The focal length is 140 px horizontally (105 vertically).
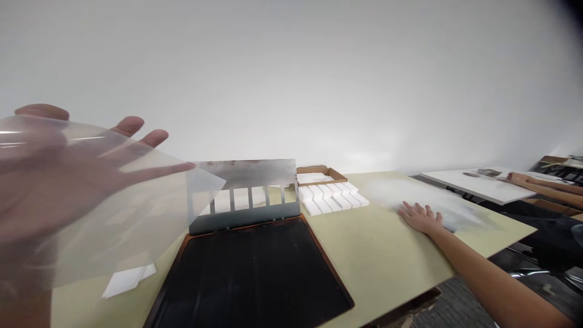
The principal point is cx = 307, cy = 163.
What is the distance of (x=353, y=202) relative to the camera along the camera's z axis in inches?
21.86

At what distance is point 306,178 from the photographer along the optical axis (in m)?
0.673

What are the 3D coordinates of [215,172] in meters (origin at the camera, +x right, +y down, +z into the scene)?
(-0.243, 0.032, 0.383)

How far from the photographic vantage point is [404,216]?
512 millimetres

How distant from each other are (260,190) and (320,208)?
0.233 meters

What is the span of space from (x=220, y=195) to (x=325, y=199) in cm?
35.4

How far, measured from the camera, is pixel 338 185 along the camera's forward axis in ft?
2.073

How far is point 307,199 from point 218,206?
289 millimetres

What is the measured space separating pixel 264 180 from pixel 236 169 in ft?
0.287

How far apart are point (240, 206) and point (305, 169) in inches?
15.77

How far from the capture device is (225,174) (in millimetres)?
392

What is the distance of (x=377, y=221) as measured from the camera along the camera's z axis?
0.482 m

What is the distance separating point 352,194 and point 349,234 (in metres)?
0.218

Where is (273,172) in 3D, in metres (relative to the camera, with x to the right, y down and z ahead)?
(-0.100, 0.035, 0.431)

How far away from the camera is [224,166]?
391 millimetres

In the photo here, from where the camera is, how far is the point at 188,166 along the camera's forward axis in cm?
19.5

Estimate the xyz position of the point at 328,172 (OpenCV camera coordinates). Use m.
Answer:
(0.120, 0.072, 0.810)

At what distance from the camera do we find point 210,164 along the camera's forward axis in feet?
1.232
